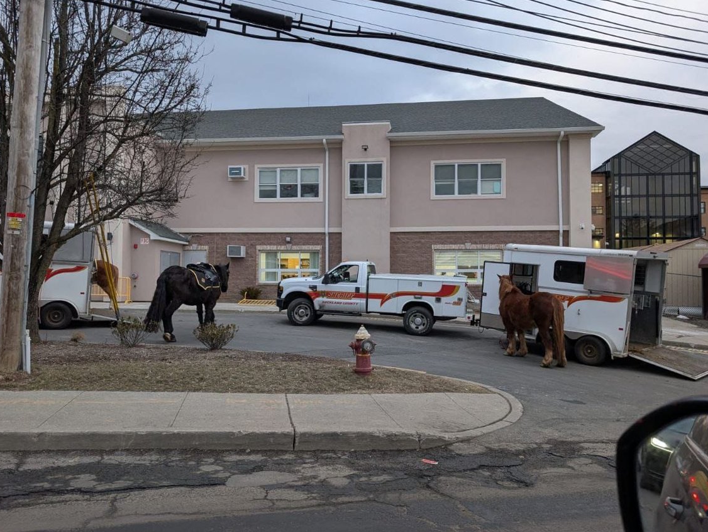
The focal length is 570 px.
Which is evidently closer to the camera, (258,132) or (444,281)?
(444,281)

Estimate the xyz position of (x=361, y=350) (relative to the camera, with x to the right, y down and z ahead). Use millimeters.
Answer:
(115, 1352, 9095)

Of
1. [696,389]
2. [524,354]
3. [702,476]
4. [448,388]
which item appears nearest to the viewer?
[702,476]

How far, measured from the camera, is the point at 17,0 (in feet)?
32.1

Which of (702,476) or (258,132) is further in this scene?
(258,132)

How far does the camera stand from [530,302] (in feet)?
40.9

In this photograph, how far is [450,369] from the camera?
1127 cm

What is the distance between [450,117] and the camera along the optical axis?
84.9 ft

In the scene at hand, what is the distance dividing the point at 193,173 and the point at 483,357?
17.8m

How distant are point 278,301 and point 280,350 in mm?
4845

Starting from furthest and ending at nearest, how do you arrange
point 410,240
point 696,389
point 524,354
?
point 410,240 > point 524,354 > point 696,389

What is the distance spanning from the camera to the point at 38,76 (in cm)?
867

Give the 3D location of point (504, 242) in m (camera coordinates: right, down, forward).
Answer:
(6.36, -1.01, 24.09)

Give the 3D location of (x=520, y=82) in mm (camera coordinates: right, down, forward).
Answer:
(2933, -3240, 10051)

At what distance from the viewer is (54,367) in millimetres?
9218

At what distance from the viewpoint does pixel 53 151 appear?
1036cm

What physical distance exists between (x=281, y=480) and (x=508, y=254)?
407 inches

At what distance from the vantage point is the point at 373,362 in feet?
38.1

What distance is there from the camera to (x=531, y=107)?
26.4 meters

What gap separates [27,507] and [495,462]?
4.31m

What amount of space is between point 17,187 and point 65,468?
4930 mm

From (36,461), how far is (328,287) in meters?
11.7

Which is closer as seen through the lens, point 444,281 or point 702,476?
point 702,476
